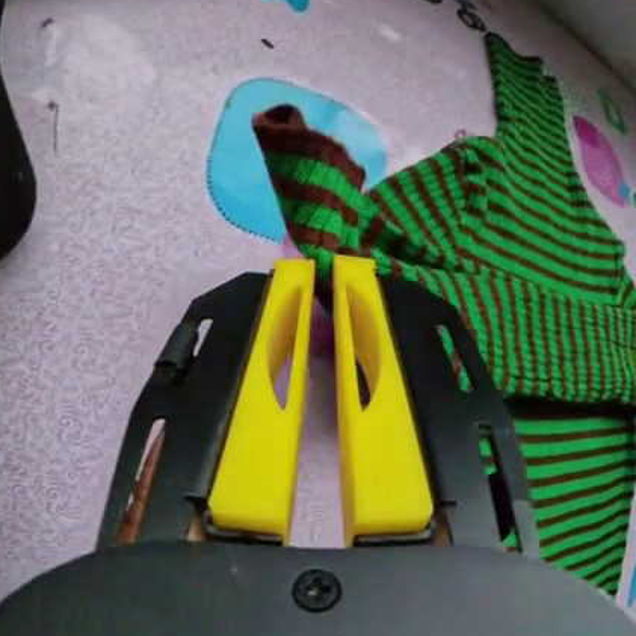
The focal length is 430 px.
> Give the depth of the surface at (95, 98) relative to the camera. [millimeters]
The picture puts the surface at (95, 98) at a depth of 190 mm.
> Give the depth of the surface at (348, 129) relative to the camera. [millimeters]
The picture puts the surface at (348, 129) at a depth of 257 mm.
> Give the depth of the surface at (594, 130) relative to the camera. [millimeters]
The picture puts the surface at (594, 130) at a depth of 434 mm.
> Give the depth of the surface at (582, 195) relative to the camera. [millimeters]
The picture puts the surface at (582, 195) at a depth of 356 mm.
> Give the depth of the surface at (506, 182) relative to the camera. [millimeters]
The picture puts the surface at (506, 182) at a depth of 300 mm.
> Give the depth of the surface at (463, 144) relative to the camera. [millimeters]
The picture puts the surface at (463, 144) at a depth of 275 mm.
